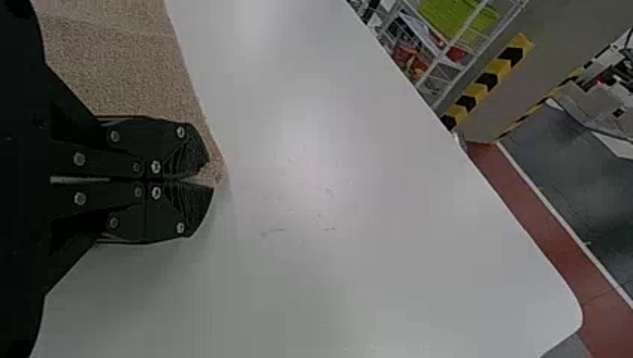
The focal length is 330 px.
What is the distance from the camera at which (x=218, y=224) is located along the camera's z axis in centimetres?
20.4

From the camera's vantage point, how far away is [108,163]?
0.127 metres

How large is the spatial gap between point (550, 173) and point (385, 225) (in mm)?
3550

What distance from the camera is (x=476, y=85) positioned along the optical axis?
6.958ft

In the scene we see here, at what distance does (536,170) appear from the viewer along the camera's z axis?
9.712 feet

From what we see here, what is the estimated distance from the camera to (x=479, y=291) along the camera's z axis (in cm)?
27.5

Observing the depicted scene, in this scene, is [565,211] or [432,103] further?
[565,211]

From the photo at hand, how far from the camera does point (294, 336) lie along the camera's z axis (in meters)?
0.181

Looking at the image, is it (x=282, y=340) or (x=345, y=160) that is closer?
(x=282, y=340)

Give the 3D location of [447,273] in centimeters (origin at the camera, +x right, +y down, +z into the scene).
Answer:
(10.5, 8.1, 27.0)

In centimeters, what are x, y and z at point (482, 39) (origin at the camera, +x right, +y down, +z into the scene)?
(83.8, -71.8, 166.9)

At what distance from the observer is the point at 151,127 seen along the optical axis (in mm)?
153

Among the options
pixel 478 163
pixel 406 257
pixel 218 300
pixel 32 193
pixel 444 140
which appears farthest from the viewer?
pixel 478 163

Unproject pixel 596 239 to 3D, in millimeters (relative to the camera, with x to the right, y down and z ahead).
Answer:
(2200, 495, 2570)

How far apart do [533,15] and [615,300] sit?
1861 mm

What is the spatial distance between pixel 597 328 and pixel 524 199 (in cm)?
94.6

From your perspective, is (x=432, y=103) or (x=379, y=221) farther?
(x=432, y=103)

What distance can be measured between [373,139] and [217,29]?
0.209 meters

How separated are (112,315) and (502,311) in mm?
283

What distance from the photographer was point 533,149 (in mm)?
3335

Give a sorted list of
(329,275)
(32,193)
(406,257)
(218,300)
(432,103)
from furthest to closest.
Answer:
1. (432,103)
2. (406,257)
3. (329,275)
4. (218,300)
5. (32,193)

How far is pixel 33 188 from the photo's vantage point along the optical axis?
9.1cm

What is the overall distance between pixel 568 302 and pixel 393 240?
21.0 centimetres
